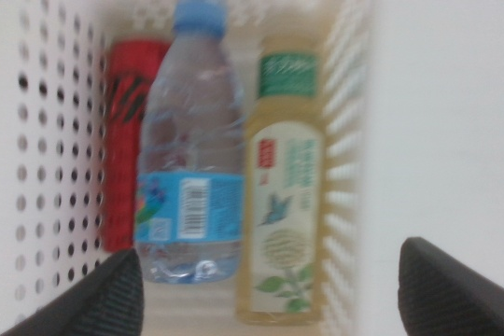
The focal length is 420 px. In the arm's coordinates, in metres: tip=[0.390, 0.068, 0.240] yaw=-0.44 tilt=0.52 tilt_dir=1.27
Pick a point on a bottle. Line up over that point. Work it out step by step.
Bottle: pixel (190, 159)
Going straight down, the gripper lands at: (291, 244)
Gap right in the picture: about -0.054 m
Gap up in the picture: about 0.053 m
Picture right, in the arm's axes = (cos(yaw), sin(yaw)) = (cos(-0.44), sin(-0.44)) = (0.905, -0.426)
Picture up, in the arm's axes = (-sin(yaw), cos(yaw)) = (0.426, 0.905)
Move = gap right * picture right + gap up * picture up = -0.054 * (0.905, -0.426) + 0.053 * (0.426, 0.905) = (-0.026, 0.071) m
Target = tip + move = (0.390, 0.068) + (-0.026, 0.071) = (0.364, 0.139) m
Distance to move = sqrt((-0.026)^2 + 0.071^2) = 0.076 m
Lined up to begin with (within 0.02 m)? 0.076 >= 0.02, so no
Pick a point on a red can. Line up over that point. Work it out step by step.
Red can: pixel (134, 59)
Going straight down, the gripper lands at: (291, 244)
Gap right in the picture: about -0.099 m
Gap up in the picture: about 0.128 m
Picture right, in the arm's axes = (cos(yaw), sin(yaw)) = (cos(-0.44), sin(-0.44)) = (0.905, -0.426)
Picture up, in the arm's axes = (-sin(yaw), cos(yaw)) = (0.426, 0.905)
Move = gap right * picture right + gap up * picture up = -0.099 * (0.905, -0.426) + 0.128 * (0.426, 0.905) = (-0.035, 0.158) m
Target = tip + move = (0.390, 0.068) + (-0.035, 0.158) = (0.355, 0.226) m
Distance to move = sqrt((-0.035)^2 + 0.158^2) = 0.162 m
Lined up to begin with (within 0.02 m)? 0.162 >= 0.02, so no
